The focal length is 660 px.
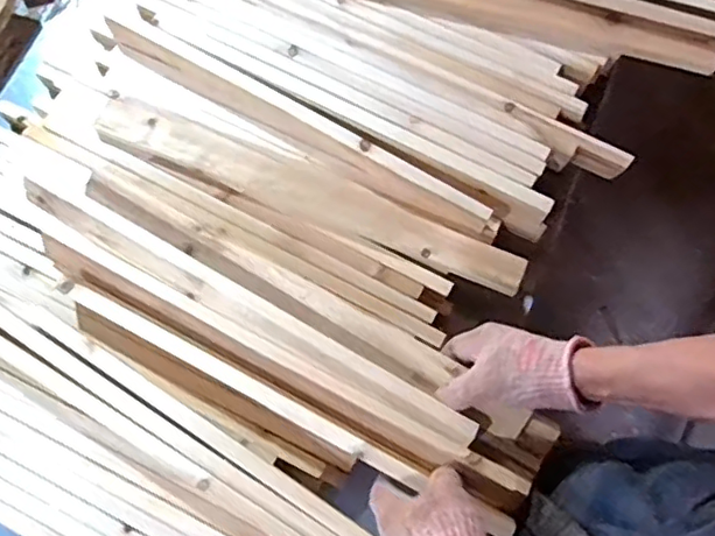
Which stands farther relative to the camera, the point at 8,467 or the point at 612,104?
the point at 612,104

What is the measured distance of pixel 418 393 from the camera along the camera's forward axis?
60.1cm

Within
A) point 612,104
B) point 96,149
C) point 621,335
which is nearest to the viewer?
point 96,149

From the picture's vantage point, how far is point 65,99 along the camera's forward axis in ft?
2.525

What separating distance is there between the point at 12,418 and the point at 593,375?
54.6 cm

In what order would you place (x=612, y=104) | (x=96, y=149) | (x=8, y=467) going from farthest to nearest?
(x=612, y=104)
(x=96, y=149)
(x=8, y=467)

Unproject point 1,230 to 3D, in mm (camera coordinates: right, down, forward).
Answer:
(-386, -41, 716)

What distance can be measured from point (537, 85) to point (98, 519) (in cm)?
63.1

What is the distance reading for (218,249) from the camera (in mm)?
653

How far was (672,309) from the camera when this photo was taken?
4.760ft

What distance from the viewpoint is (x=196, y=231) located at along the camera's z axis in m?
0.660

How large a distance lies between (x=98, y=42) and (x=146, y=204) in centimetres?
25.9

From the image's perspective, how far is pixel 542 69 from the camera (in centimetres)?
73.4

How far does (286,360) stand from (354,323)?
0.239ft

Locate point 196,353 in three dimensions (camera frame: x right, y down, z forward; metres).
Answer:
(-0.154, 0.082, 0.633)

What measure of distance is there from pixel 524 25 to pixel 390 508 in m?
0.531

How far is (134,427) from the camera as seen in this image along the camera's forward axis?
618 mm

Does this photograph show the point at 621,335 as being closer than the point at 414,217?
No

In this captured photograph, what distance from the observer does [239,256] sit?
0.650 m

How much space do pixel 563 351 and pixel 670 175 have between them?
121.7 centimetres

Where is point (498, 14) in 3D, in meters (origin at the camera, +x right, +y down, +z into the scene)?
(0.158, -0.283, 0.738)

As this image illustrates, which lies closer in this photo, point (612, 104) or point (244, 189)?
point (244, 189)

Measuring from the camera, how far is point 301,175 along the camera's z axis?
70.5 cm
